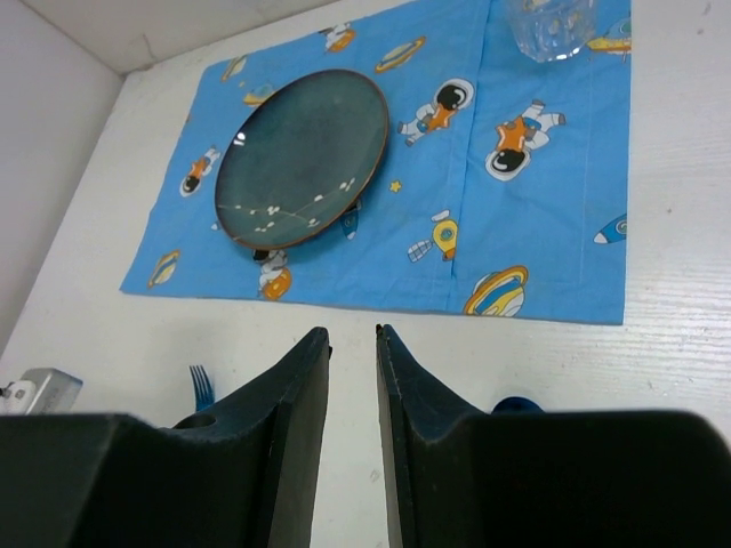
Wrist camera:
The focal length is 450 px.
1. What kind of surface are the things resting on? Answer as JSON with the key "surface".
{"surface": "a white or pale tabletop"}
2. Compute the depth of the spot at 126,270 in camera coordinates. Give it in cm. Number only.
58.0
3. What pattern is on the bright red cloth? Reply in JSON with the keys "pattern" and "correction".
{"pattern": "astronauts, planets and other space pictures", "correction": "the cloth is blue, not red"}
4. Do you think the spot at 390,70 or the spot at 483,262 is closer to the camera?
spot at 483,262
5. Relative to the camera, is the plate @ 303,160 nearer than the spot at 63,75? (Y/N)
Y
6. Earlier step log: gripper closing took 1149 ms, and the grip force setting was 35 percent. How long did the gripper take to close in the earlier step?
1149 ms
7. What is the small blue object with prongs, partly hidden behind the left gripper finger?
It is a blue fork.
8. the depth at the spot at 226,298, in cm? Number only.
47.3
